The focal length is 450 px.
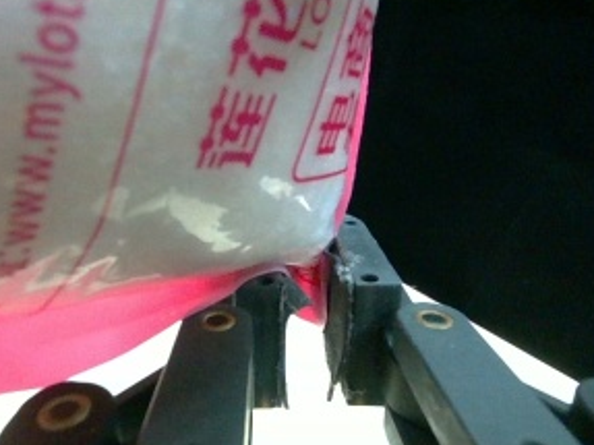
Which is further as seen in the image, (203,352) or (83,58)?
(203,352)

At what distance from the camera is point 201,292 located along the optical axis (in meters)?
0.08

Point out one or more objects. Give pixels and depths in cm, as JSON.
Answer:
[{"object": "bag", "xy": [79, 156], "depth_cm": 4.7}]

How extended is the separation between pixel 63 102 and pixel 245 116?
22 millimetres

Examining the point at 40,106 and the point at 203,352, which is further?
the point at 203,352

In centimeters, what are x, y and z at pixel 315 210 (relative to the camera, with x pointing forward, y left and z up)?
(7.8, -0.3, 0.2)

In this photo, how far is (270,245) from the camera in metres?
0.08

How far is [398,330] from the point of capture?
0.07m

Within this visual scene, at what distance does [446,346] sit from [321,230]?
0.03m

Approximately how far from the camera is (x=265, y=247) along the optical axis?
2.96 inches

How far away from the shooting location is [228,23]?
0.05 meters

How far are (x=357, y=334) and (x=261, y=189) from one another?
0.103ft

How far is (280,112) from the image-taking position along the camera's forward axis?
0.200 feet

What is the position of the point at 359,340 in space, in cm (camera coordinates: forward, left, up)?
(8.0, -1.1, -2.1)

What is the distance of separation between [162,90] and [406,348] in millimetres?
50

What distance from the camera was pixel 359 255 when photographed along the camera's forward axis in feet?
0.29

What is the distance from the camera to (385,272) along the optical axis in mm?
82
